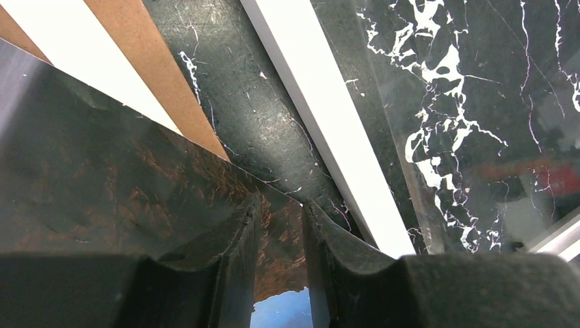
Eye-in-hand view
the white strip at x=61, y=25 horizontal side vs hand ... left
